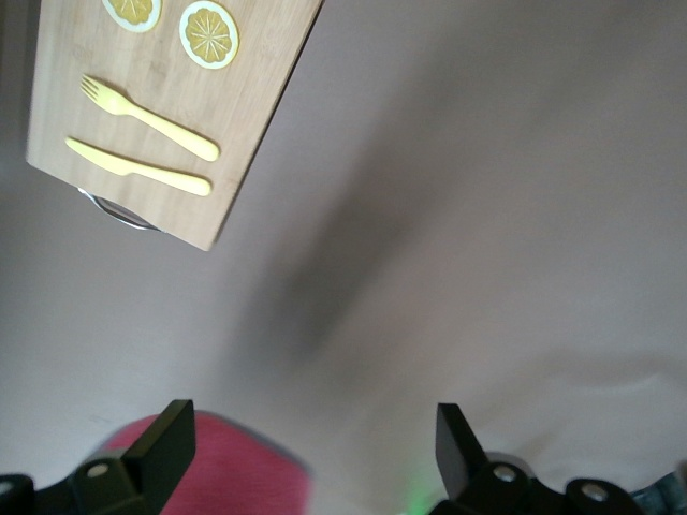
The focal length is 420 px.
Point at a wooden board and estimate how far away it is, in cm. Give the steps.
Location: (228, 104)
Opposite edges: (39, 26), (265, 126)
Size in pixels = √((265 - 39)² + (126 - 26)²) = 247 px
True size ≈ 24.6 cm
Depth = focal length × true size / size in pixels = 420 × 24.6 / 247 = 41.8 cm
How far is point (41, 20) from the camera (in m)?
0.419
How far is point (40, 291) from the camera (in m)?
0.628
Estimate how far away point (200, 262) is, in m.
0.570
